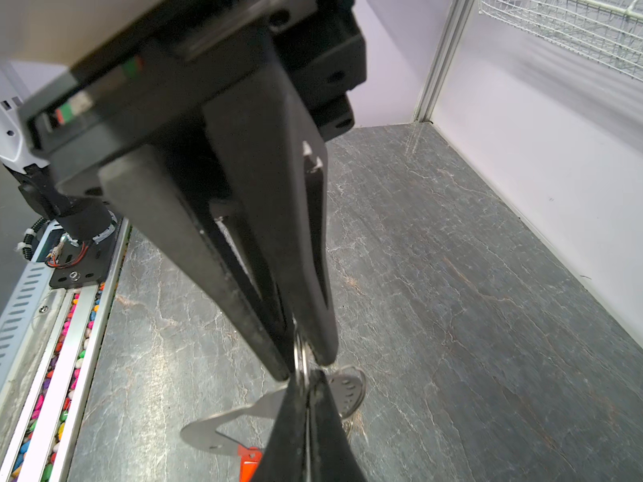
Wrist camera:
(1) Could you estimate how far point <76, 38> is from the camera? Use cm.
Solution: 5.9
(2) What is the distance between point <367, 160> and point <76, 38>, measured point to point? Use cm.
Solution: 59.7
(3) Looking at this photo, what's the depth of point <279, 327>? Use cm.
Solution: 9.5
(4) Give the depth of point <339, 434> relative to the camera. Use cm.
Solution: 6.8
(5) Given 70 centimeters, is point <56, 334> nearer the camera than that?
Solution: yes
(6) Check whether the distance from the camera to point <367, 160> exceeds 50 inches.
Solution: no
